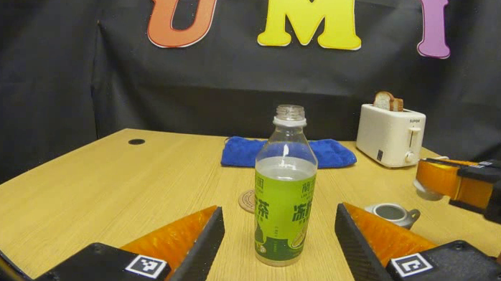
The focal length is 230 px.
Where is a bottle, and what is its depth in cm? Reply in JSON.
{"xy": [284, 198], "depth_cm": 17.5}
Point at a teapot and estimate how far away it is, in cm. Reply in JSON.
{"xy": [391, 213], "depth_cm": 21.7}
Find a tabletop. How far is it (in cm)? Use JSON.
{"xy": [120, 190], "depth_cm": 31.4}
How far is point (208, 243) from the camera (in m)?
0.11
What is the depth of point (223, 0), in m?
0.66
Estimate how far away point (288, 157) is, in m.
0.18
